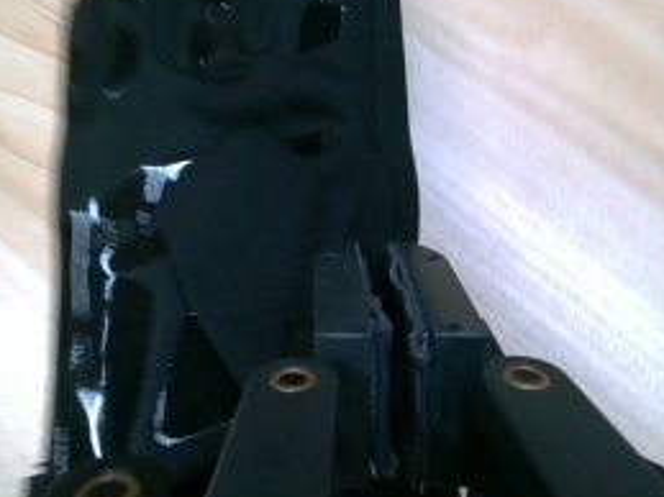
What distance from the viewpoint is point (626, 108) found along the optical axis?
15.6cm

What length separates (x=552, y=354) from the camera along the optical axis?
0.137 m

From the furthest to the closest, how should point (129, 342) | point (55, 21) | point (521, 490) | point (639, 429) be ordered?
point (55, 21) > point (639, 429) > point (129, 342) > point (521, 490)

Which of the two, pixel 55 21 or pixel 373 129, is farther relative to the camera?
pixel 55 21

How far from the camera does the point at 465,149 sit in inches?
6.08

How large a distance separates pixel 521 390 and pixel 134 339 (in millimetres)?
73

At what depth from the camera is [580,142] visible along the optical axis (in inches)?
6.04

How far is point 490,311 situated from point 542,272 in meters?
0.017

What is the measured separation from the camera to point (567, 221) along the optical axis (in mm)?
147

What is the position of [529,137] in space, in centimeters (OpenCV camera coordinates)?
(5.5, -3.1, 15.5)

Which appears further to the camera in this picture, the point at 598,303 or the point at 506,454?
the point at 598,303

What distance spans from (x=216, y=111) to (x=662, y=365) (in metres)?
0.123

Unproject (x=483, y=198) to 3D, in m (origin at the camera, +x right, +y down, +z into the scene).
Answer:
(0.041, -0.013, 0.150)

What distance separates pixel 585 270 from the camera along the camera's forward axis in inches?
5.62

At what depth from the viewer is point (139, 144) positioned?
130mm

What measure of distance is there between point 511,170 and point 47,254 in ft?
0.423

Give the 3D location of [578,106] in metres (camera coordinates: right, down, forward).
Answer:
(0.069, -0.040, 0.157)

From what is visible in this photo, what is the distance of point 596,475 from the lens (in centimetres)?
5.3

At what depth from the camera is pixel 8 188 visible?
158 mm

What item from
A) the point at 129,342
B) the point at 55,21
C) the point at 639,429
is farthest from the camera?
the point at 55,21

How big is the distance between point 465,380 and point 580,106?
0.113 metres

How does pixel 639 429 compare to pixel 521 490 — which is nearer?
pixel 521 490
